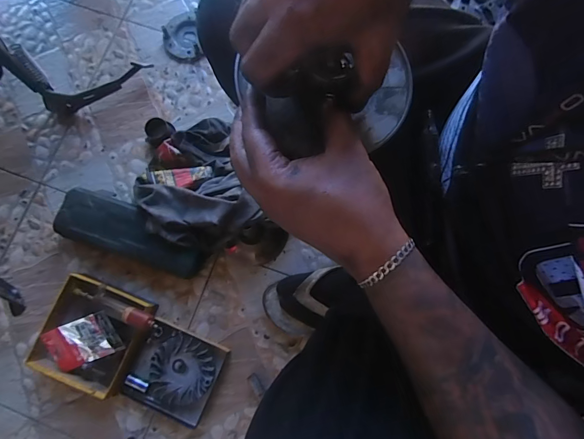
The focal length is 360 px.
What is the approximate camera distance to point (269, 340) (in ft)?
2.226

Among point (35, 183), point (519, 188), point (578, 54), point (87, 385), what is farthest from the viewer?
point (35, 183)

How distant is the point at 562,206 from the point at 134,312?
612 mm

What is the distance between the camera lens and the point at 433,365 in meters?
0.232

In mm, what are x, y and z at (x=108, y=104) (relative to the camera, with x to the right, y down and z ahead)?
(-392, -246, 780)

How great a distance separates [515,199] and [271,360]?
0.539m

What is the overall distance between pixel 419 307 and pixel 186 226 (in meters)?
0.490

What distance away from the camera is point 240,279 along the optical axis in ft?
2.309

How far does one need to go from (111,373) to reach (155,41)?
2.255 feet

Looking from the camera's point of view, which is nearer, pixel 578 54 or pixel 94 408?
pixel 578 54

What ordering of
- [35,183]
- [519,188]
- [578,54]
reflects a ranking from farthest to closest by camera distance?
[35,183]
[519,188]
[578,54]

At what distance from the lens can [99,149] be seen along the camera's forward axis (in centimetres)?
76.1

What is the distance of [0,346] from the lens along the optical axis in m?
0.690

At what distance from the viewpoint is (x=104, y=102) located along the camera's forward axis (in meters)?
0.779

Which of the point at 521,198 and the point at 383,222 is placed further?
the point at 521,198

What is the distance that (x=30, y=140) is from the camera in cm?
77.3

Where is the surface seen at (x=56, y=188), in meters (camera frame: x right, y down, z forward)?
(-0.484, -0.064, 0.749)

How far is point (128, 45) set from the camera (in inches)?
31.85

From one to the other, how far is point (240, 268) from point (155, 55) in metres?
0.505

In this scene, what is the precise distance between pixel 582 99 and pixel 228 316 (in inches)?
24.16

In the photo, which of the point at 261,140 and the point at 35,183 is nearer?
the point at 261,140

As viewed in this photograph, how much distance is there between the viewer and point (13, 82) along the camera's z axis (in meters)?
0.789

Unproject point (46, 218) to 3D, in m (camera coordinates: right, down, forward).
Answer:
(-0.492, -0.002, 0.732)
